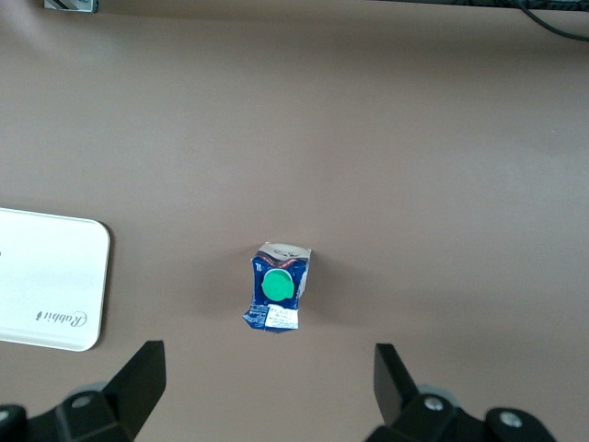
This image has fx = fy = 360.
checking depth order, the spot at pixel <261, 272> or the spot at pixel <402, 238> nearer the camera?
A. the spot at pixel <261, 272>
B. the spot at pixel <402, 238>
A
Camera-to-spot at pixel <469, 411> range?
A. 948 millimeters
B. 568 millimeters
B
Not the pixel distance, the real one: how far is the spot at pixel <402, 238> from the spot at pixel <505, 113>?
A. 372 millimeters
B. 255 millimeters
B
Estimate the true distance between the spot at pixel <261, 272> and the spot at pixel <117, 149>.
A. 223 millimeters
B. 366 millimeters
B
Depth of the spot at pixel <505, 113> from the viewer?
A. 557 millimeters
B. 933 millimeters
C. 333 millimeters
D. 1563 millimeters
A
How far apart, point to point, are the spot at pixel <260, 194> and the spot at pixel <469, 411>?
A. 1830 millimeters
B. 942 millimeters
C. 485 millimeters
C
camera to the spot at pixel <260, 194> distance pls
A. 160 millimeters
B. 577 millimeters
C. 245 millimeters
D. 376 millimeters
B
